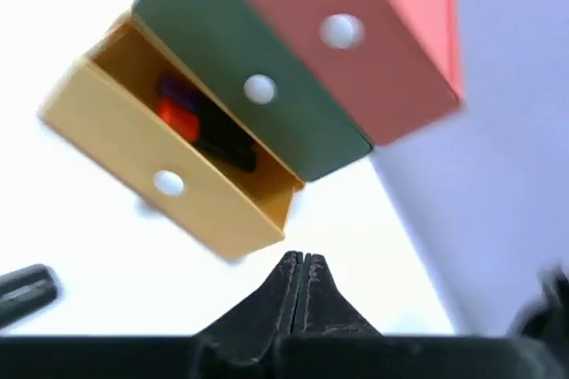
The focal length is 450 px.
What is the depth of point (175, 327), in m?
0.084
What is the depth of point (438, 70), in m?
0.303
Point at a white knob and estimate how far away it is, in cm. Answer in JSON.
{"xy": [341, 30], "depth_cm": 28.5}
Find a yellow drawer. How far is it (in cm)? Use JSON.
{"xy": [233, 209], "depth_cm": 35.4}
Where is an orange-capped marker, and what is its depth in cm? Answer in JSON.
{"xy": [184, 122], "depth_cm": 38.2}
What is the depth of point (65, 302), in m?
0.283
